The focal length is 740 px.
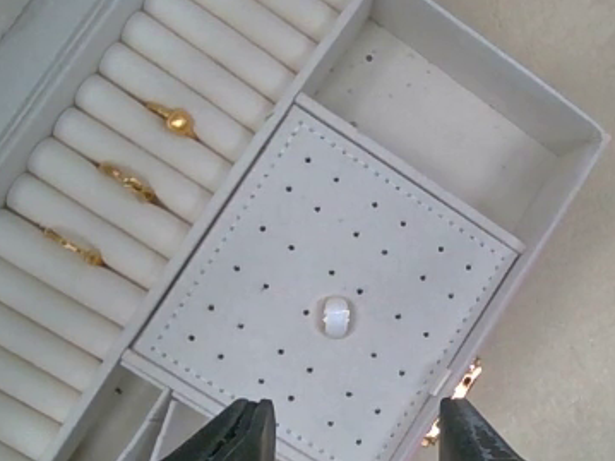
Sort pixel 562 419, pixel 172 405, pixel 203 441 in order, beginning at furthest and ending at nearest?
pixel 562 419, pixel 172 405, pixel 203 441

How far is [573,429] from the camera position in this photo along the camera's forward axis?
33.2 cm

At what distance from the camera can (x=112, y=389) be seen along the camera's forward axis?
0.261m

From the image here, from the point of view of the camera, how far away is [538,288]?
336 mm

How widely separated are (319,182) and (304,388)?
0.236 ft

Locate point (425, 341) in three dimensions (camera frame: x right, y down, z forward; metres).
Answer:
(0.042, 0.040, 0.257)

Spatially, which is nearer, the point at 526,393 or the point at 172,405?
the point at 172,405

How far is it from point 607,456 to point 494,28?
21.1 cm

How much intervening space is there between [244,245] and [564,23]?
0.652ft

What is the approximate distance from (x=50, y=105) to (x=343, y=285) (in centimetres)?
11.4

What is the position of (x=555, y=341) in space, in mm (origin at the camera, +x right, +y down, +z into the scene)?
(118, 53, 335)

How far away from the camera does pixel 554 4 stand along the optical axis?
348 mm

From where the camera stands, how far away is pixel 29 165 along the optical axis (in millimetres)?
263

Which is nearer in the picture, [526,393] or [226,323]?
[226,323]

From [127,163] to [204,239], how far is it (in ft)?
0.123

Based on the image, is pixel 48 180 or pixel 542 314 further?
pixel 542 314

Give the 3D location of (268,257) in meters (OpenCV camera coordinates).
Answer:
(-0.013, 0.010, 0.259)

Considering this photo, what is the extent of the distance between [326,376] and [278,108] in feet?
0.307

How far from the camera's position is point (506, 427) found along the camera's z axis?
0.331 meters

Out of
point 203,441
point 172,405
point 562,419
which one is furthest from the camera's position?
point 562,419

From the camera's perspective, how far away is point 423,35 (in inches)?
11.08

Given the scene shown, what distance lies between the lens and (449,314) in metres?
0.258

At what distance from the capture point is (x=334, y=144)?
0.861 ft
